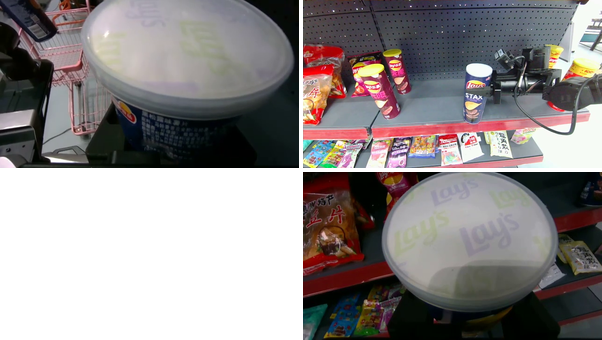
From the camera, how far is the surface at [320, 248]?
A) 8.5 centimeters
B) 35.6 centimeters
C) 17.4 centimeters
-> B
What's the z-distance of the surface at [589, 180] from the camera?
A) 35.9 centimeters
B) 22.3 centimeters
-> A
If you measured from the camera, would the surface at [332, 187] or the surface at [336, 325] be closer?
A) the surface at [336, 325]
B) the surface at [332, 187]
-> B
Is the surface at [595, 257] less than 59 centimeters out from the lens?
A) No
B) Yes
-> A
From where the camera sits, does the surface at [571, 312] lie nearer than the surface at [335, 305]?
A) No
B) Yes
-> A
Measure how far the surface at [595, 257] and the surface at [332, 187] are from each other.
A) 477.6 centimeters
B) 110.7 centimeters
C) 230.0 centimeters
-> B
